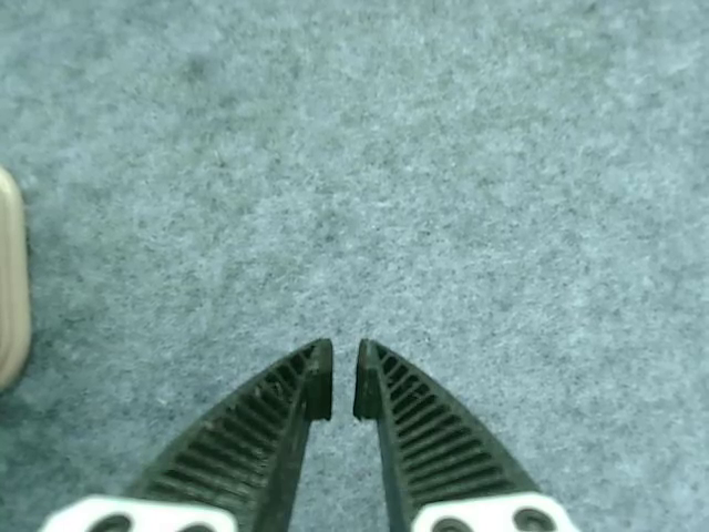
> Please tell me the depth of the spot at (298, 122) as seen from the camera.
9.0in
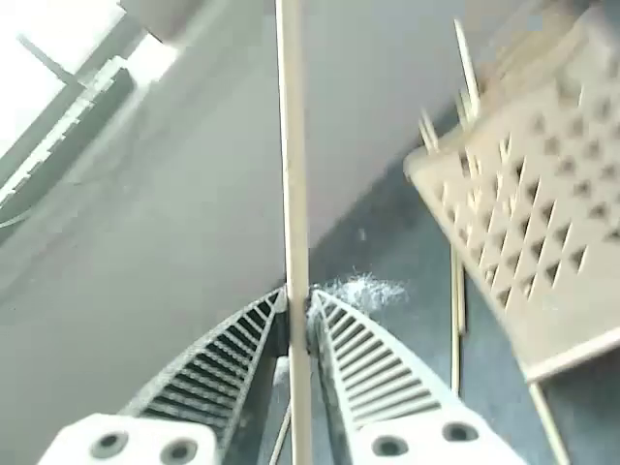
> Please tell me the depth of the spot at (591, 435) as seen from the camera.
11.8in
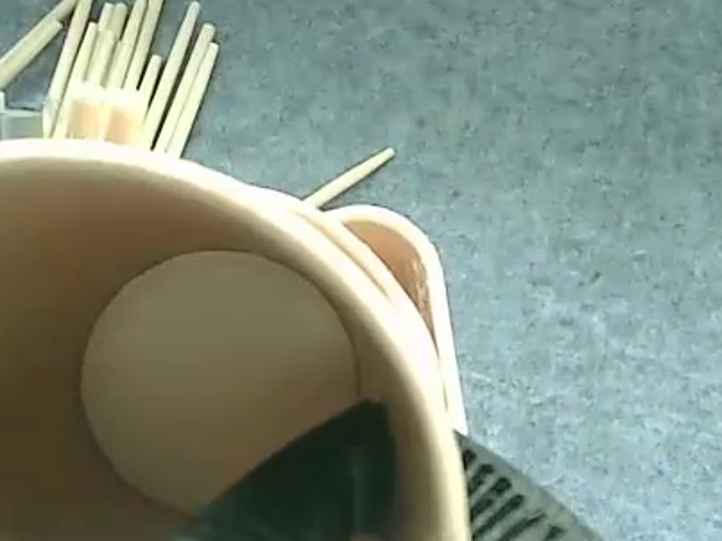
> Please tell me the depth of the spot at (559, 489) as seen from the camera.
11.7in
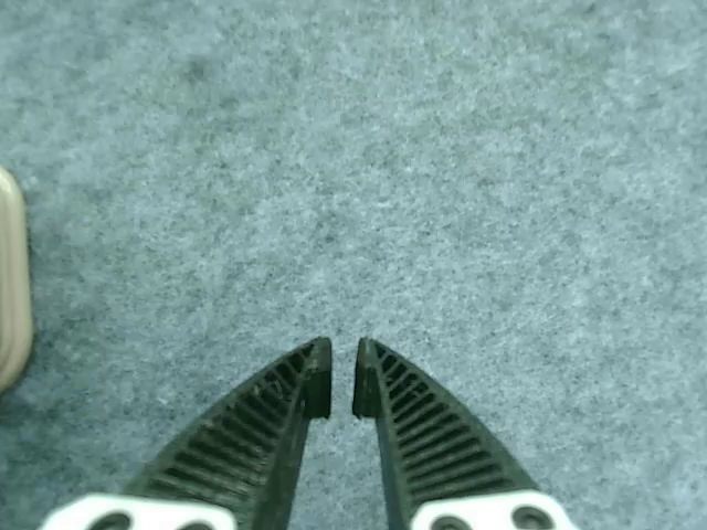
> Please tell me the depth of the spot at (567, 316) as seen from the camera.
8.8in
